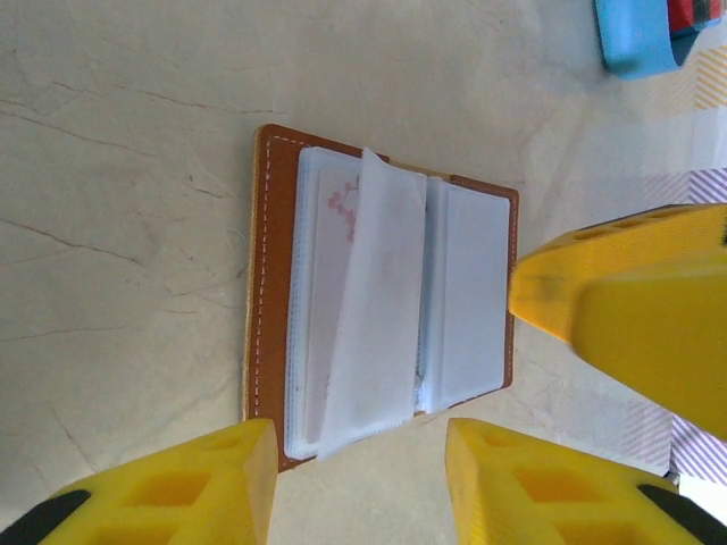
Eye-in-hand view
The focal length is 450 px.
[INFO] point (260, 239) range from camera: 4.9 inches.
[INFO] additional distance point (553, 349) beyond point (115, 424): 7.4 inches.
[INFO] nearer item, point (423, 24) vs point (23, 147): Point (23, 147).
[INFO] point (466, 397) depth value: 8.0 inches.
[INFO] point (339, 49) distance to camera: 6.0 inches.
